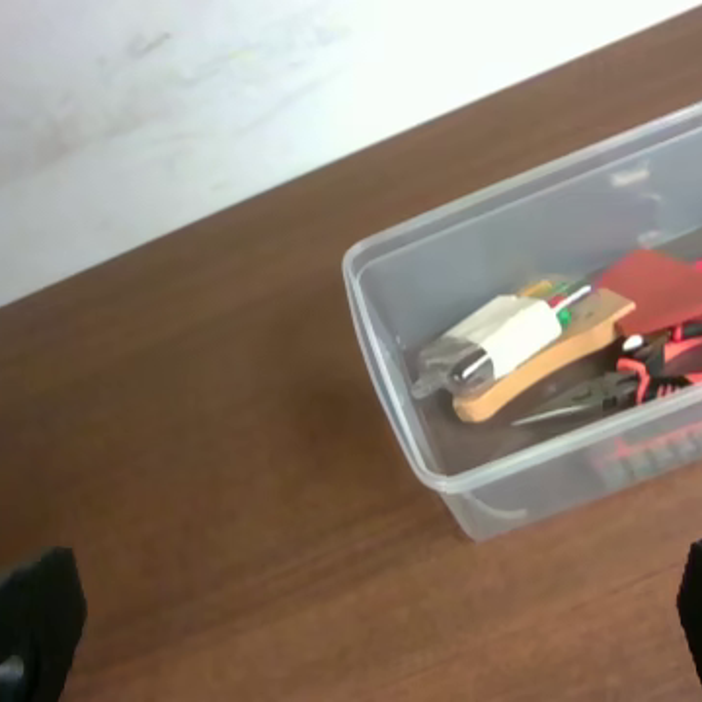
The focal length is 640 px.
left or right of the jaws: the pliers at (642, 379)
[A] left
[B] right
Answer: B
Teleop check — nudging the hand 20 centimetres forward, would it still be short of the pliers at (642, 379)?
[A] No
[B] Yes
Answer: B
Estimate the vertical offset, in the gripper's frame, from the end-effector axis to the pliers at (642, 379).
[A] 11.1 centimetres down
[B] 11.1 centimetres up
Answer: A
